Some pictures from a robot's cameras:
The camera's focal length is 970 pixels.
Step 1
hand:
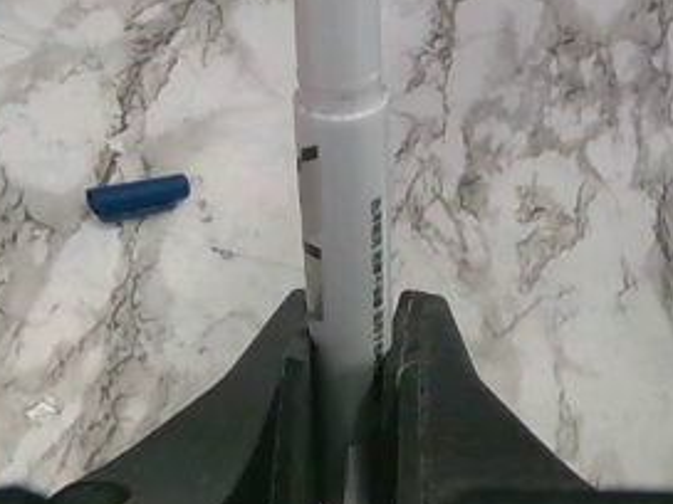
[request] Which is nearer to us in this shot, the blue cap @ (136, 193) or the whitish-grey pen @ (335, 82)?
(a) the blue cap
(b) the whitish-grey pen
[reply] (b)
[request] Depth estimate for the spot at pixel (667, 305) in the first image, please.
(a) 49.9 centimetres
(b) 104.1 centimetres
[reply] (a)
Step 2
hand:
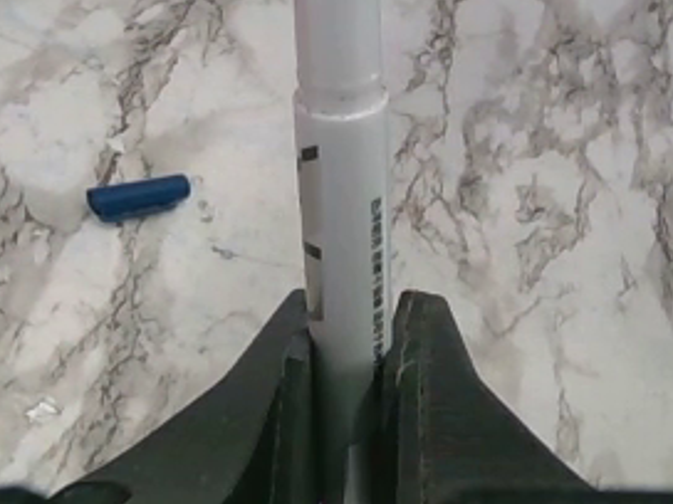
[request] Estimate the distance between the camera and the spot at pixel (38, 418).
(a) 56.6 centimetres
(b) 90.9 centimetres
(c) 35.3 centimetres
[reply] (c)
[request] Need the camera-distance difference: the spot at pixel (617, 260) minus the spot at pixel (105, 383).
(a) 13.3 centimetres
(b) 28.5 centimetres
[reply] (a)
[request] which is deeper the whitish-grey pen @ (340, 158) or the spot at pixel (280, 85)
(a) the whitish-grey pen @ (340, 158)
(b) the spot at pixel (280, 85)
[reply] (b)
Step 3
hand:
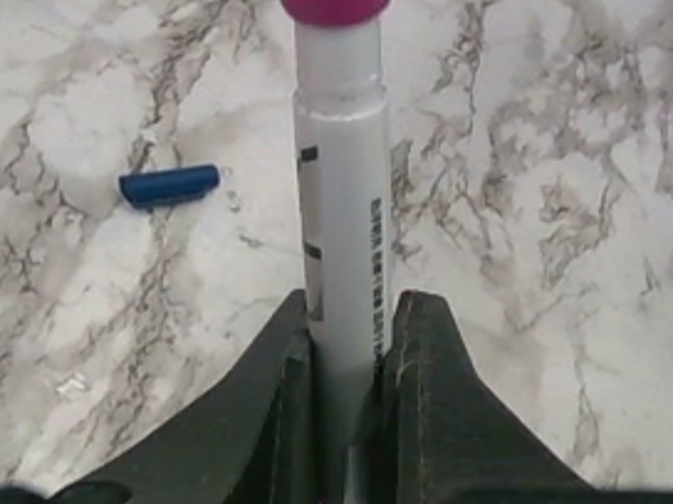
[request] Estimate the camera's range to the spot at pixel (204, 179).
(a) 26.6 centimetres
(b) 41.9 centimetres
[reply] (b)
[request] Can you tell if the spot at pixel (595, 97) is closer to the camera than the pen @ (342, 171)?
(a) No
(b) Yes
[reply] (a)
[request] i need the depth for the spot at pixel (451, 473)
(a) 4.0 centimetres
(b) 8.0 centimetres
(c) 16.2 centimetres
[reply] (b)
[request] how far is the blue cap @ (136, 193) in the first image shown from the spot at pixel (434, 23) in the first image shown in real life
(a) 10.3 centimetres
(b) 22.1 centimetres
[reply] (b)
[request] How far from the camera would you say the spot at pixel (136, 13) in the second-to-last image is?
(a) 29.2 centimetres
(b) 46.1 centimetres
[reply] (b)
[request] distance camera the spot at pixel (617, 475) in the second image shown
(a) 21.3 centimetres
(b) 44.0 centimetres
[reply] (b)
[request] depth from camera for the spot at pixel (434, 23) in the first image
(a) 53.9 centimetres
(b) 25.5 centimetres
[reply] (a)
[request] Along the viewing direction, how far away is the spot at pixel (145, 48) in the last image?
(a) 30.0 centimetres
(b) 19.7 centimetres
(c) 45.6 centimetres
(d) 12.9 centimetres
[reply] (c)
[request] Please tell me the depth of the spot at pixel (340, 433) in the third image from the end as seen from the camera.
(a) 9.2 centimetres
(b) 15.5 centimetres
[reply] (a)
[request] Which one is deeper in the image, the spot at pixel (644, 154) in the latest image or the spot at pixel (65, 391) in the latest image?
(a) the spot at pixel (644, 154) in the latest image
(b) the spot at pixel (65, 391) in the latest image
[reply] (a)
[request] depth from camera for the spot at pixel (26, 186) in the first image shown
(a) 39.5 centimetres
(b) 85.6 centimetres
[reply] (a)
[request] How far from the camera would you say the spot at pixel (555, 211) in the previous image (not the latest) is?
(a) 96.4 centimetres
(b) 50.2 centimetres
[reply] (b)
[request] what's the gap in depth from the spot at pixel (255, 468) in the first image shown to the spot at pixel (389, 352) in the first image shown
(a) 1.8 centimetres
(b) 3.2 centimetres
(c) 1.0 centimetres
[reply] (b)
